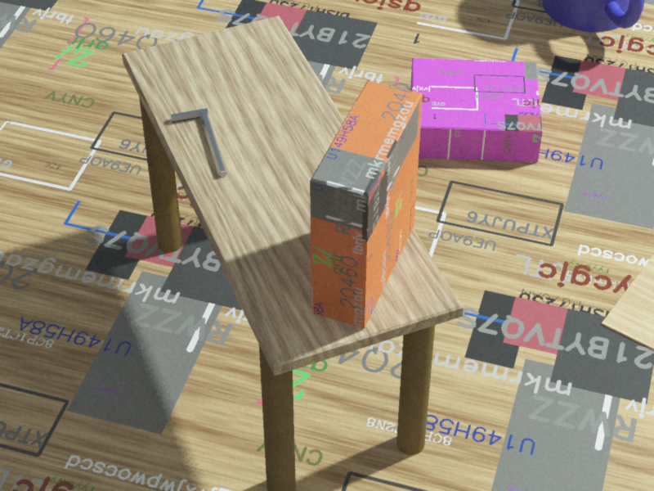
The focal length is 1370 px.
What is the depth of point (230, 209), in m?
0.66
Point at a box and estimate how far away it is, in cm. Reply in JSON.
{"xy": [364, 202], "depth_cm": 55.2}
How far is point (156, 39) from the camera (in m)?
0.96
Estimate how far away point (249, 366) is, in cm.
75.9
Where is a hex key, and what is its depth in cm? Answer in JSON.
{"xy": [208, 133], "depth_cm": 69.2}
